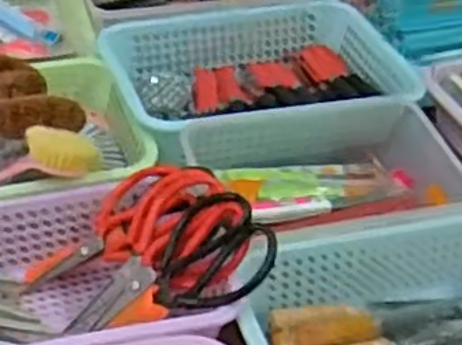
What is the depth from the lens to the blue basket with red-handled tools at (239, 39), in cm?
106.1
